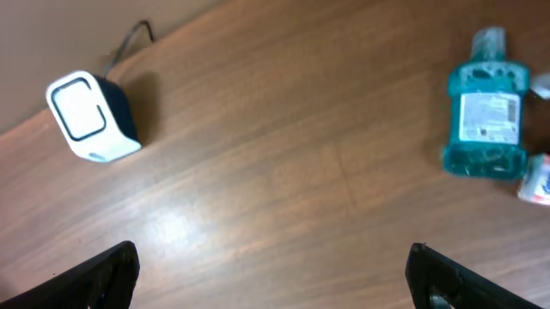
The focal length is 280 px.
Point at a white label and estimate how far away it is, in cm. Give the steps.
Location: (490, 110)
Edge pixels: (488, 141), (491, 92)
Size in pixels = sqrt((491 - 488)**2 + (141 - 92)**2) = 49 px
True size ~ 5.8 cm
Distance from the camera = focal length * true size / size in pixels = 280 * 5.8 / 49 = 33.1 cm
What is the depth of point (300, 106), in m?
0.407
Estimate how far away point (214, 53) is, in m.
0.452
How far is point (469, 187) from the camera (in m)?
0.344
